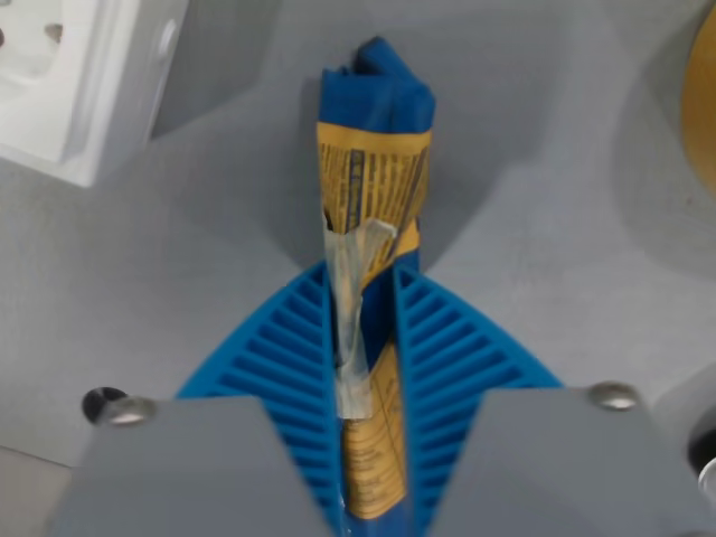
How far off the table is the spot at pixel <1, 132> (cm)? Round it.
5 cm

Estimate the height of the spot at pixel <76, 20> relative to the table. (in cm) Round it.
5 cm

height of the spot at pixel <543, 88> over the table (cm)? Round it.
0 cm

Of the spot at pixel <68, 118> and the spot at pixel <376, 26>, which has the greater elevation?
The spot at pixel <68, 118>

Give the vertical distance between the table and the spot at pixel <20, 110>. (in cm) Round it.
5 cm

